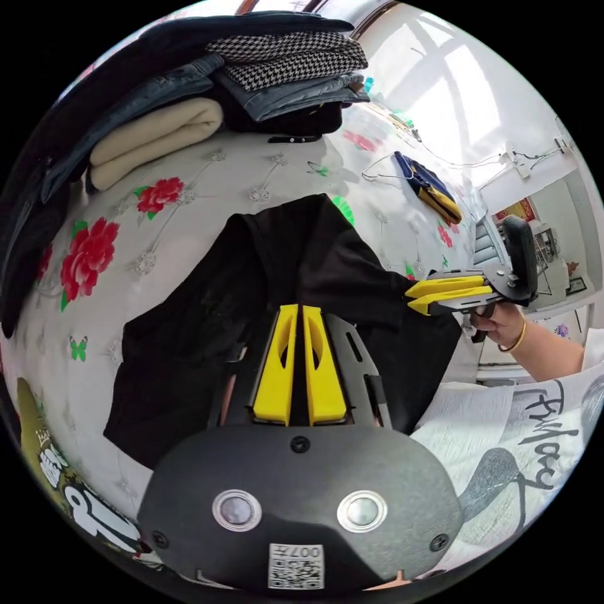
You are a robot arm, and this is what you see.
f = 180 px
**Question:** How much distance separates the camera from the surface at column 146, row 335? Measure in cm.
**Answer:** ~14.9cm

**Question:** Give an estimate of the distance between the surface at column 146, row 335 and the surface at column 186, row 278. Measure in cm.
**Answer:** ~8.1cm

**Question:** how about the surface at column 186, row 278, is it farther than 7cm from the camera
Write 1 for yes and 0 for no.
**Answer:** 1

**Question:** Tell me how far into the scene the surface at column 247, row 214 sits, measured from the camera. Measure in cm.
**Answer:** ~19.6cm

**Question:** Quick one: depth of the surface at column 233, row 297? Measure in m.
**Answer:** ~0.189m

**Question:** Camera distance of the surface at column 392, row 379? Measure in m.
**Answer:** ~0.229m

